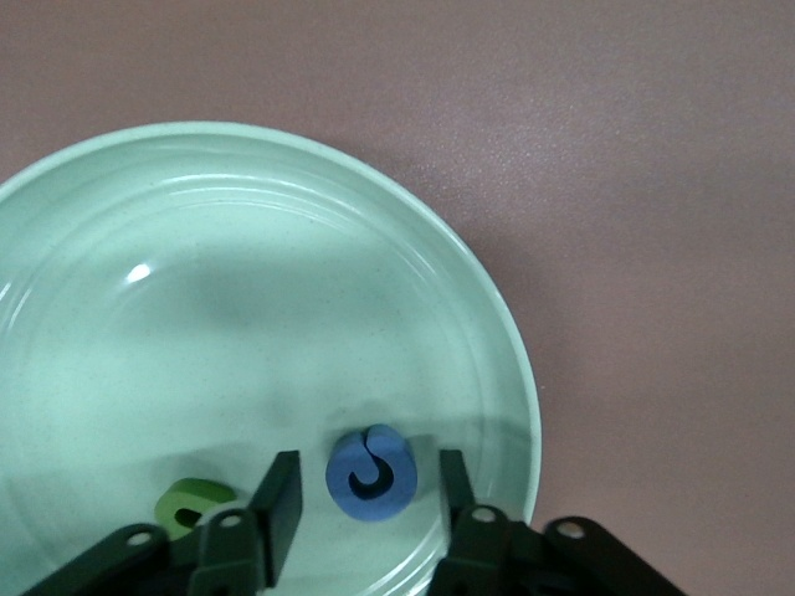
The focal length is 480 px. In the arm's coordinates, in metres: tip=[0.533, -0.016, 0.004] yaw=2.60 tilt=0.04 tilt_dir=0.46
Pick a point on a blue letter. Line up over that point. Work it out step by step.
Blue letter: pixel (369, 472)
Spot straight below the gripper: (368, 474)
Gap right in the image ≈ 0.000 m
Gap up in the image ≈ 0.001 m
Image right, in the arm's axes = (cos(yaw), sin(yaw)) = (cos(2.60), sin(2.60)) = (-0.857, 0.516)
Image up, in the arm's axes = (-sin(yaw), cos(yaw)) = (-0.516, -0.857)
Move = gap right × image right + gap up × image up = 0.000 × (-0.857, 0.516) + 0.001 × (-0.516, -0.857) = (-0.001, -0.001) m
New position = tip + move = (0.533, -0.016) + (-0.001, -0.001) = (0.532, -0.017) m
Distance to move = √((-0.001)² + (-0.001)²) = 0.001 m
Lined up before the move (within 0.02 m)? 0.001 < 0.02, so yes
